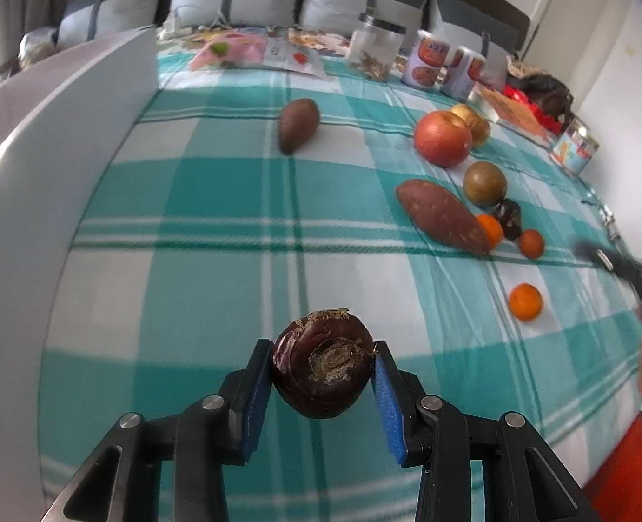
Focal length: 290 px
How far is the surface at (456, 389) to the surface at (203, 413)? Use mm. 156
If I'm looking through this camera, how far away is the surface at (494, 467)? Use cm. 5.0
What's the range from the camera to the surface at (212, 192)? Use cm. 20.9
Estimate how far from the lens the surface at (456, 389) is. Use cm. 15.6
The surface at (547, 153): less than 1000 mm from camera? yes
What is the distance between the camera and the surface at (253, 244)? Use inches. 7.5
